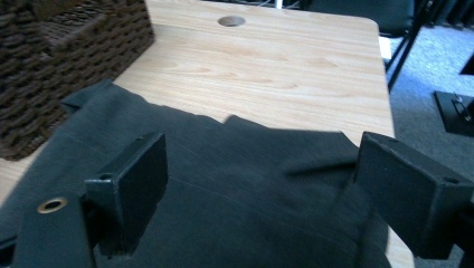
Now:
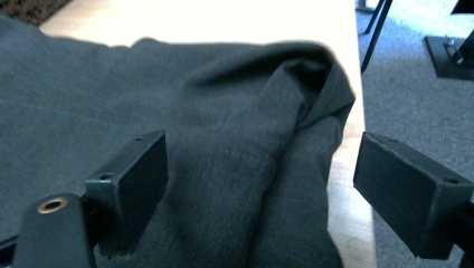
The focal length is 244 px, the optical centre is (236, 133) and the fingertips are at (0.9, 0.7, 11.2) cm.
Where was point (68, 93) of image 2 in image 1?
[178, 162]
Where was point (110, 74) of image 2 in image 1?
[208, 148]
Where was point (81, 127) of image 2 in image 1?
[188, 192]
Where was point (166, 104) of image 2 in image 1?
[258, 182]
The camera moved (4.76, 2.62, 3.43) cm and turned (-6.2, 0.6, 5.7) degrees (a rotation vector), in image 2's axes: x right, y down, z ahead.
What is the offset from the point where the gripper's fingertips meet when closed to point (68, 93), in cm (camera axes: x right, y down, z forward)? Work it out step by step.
Match in image 1: (178, 162)
Lens distortion: small
Without the rotation = (178, 162) rotated by (6.2, -0.6, -5.7) degrees = (178, 141)
Disparity in x = 178 - 68 = 110 px
Pixels from centre = 178 - 236 = -58 px
Depth = (focal length * move right - pixels from centre * move ahead) / disparity = (244 * 4.76 - (-58) * 3.43) / 110 = (1161.44 - (-198.94)) / 110 = 1360.38 / 110 = 12.4 cm
Right of the camera = (x - centre x) * depth / focal length = (68 - 236) * 12.4 / 244 = -8.5 cm
Down from the camera = (y - centre y) * depth / focal length = (93 - 133) * 12.4 / 244 = -2.0 cm
Offset = (right, down, depth) - fingertips = (-8.5, -2.0, 12.4) - (0.9, 0.7, 11.2) = (-9.4, -2.7, 1.2) cm
Would the fingertips close on that exact spot? no
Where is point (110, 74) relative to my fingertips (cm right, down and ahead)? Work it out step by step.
Match in image 1: (208, 148)
Lens distortion: small
Without the rotation = (208, 148) rotated by (6.2, -0.6, -5.7) degrees = (206, 124)
Disparity in x = 206 - 110 = 96 px
Pixels from centre = 206 - 236 = -30 px
Depth = (focal length * move right - pixels from centre * move ahead) / disparity = (244 * 4.76 - (-30) * 3.43) / 96 = (1161.44 - (-102.9)) / 96 = 1264.34 / 96 = 13.2 cm
Right of the camera = (x - centre x) * depth / focal length = (110 - 236) * 13.2 / 244 = -6.8 cm
Down from the camera = (y - centre y) * depth / focal length = (74 - 133) * 13.2 / 244 = -3.2 cm
Offset = (right, down, depth) - fingertips = (-6.8, -3.2, 13.2) - (0.9, 0.7, 11.2) = (-7.7, -3.9, 2.0) cm
Would the fingertips close on that exact spot? no
